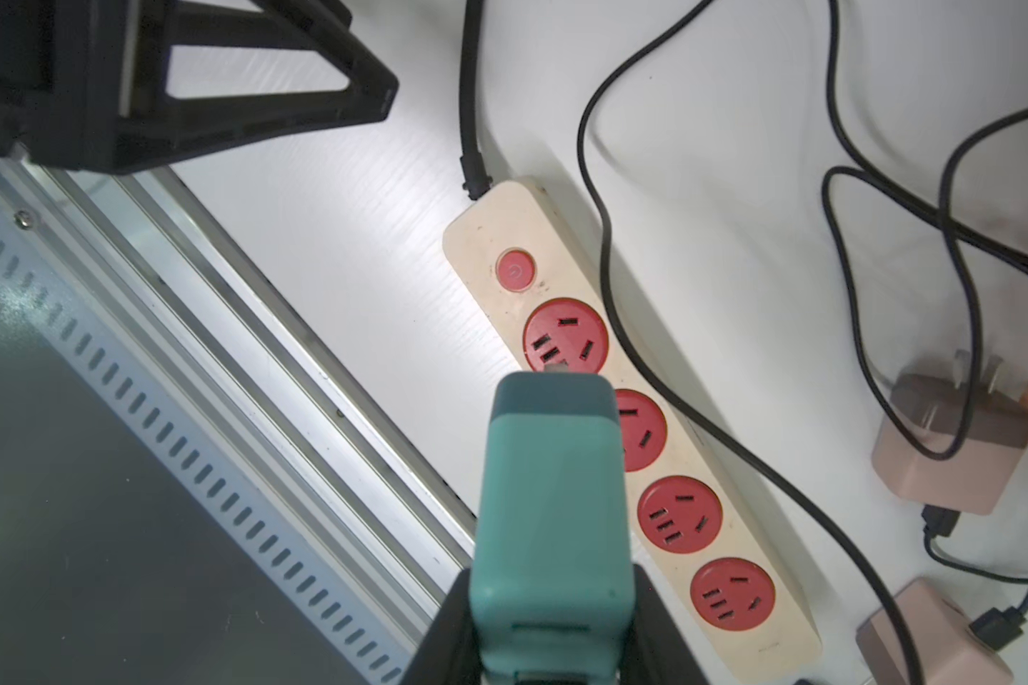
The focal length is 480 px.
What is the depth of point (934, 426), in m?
0.192
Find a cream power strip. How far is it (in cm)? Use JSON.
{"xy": [516, 256], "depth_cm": 19.6}
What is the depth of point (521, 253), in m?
0.195
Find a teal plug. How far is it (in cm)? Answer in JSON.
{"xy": [549, 566], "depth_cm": 7.3}
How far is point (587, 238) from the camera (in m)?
0.220
